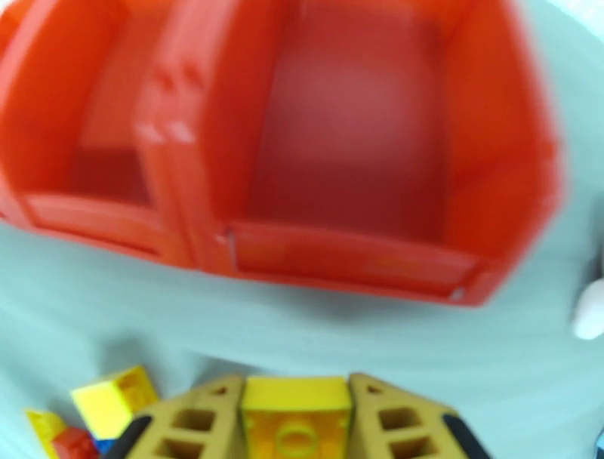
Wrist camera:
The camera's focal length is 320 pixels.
Q: Find the distance between the surface at x=109, y=85 and the camera.
[A] 5 cm
[B] 9 cm
[C] 16 cm
A: [C]
Q: Distance of the yellow brick at x=297, y=395 from the lens?
[A] 8 cm
[B] 4 cm
[C] 3 cm
[D] 13 cm
A: [A]
Q: What is the depth value of the end red bin at x=354, y=260?
[A] 11 cm
[B] 20 cm
[C] 64 cm
[D] 36 cm
A: [A]
Q: Please tell me the depth of the surface at x=110, y=358 as seen from the camera.
[A] 15 cm
[B] 7 cm
[C] 3 cm
[D] 33 cm
A: [A]
Q: Say the depth of the surface at x=267, y=111.
[A] 29 cm
[B] 106 cm
[C] 15 cm
[D] 56 cm
A: [C]
Q: I need to know which of the surface at x=362, y=296 and the surface at x=561, y=176 is farther from the camera.
[A] the surface at x=362, y=296
[B] the surface at x=561, y=176
A: [A]
